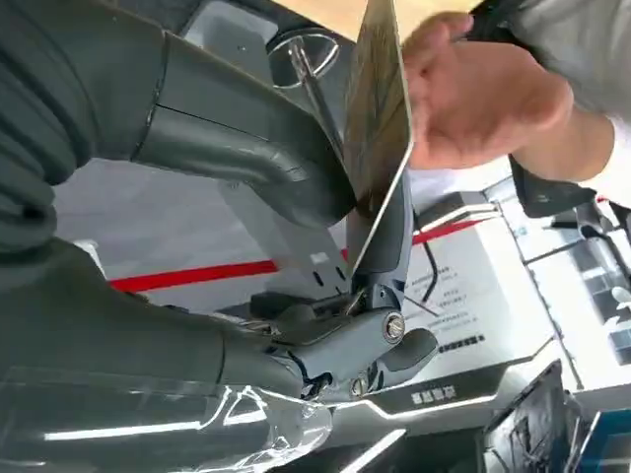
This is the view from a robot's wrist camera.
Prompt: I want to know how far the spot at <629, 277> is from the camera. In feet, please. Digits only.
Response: 5.3

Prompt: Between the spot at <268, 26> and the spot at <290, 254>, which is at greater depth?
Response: spot at <268, 26>

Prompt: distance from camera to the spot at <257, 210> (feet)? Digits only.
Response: 4.2

